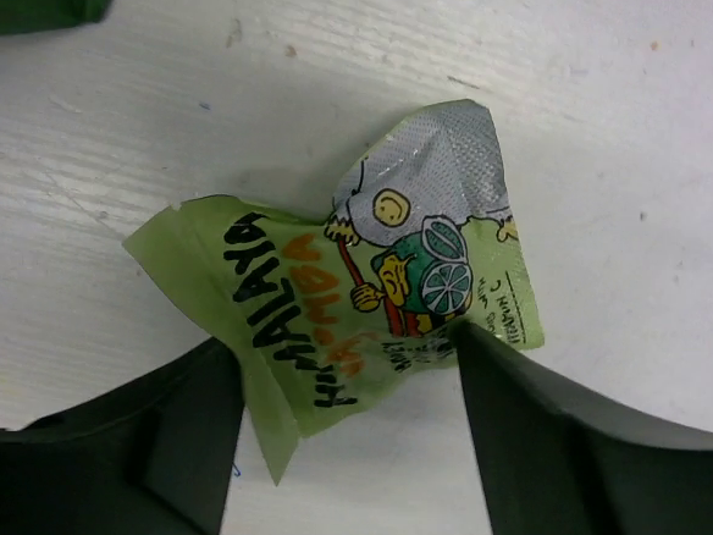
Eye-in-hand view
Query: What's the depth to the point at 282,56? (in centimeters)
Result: 12.6
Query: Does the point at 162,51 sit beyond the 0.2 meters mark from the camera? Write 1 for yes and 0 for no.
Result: 0
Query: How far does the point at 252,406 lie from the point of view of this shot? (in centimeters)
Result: 13.2
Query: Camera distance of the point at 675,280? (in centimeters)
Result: 15.8
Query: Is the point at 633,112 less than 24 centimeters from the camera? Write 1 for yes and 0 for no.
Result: 1
